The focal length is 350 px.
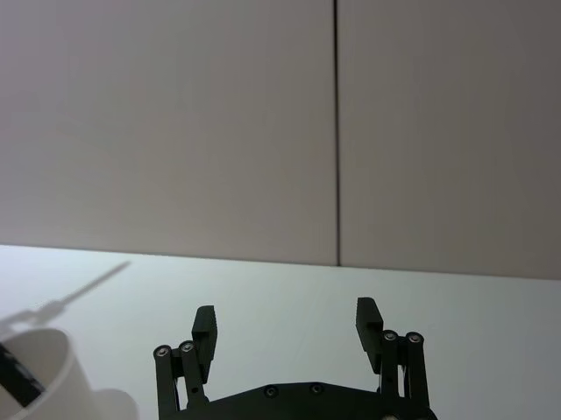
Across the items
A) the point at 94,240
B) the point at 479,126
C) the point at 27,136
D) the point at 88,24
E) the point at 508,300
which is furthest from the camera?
the point at 94,240

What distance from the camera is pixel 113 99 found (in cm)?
42.8

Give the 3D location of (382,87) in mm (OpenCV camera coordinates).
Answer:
(107, -126, 352)

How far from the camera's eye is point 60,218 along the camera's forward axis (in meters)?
0.577

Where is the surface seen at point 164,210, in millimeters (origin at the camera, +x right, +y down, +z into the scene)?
(-169, 0, 514)

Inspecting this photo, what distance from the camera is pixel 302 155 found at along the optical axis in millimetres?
414

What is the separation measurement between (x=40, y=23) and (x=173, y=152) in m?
0.204

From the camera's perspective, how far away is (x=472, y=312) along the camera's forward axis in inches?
16.05

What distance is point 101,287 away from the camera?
51.8 centimetres

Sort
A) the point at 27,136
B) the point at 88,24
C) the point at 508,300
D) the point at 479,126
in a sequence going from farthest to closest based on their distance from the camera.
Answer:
the point at 27,136
the point at 508,300
the point at 88,24
the point at 479,126

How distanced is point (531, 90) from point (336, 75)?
0.607ft

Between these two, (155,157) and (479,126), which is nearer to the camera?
(479,126)

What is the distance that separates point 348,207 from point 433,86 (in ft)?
0.556

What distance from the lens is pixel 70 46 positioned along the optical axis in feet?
1.318

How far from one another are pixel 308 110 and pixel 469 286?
301 mm

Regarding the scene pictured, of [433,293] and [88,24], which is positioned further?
[433,293]

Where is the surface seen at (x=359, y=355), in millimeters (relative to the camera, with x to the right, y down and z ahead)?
(91, 162, 383)

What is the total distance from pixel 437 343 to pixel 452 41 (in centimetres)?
31.4

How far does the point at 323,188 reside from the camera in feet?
1.421

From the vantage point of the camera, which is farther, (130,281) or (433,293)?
(130,281)

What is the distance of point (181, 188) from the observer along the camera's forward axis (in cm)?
48.3

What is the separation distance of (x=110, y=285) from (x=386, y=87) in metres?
0.466

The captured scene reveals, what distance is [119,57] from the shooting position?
1.297ft
